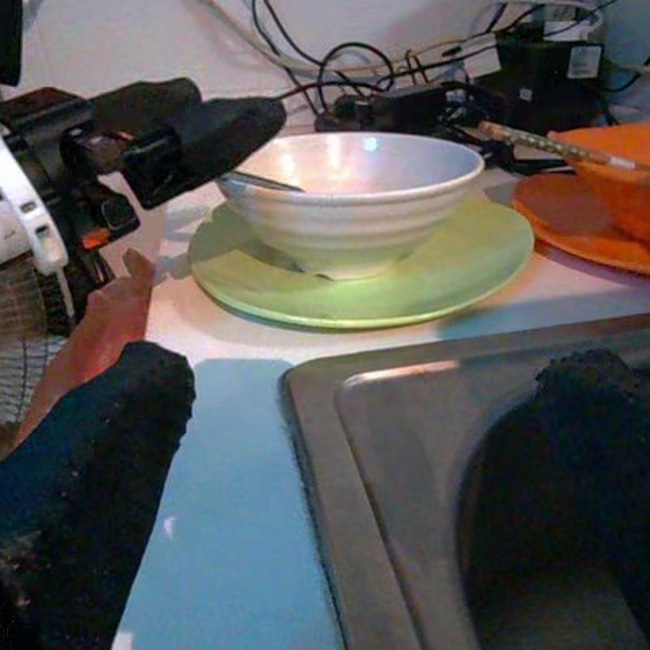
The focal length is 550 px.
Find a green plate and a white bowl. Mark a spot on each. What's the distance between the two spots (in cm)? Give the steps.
Green plate: pixel (480, 249), depth ≈ 33.6 cm
White bowl: pixel (320, 226), depth ≈ 27.5 cm
Difference across the image ≈ 9.7 cm
Depth difference = 33.6 - 27.5 = 6.1 cm
Straight-line distance = √(difference across the image² + depth difference²) = √(9.7² + 6.1²) = 11.5 cm
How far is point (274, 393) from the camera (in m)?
0.24
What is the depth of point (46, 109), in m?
0.21
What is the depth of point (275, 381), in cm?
24.9
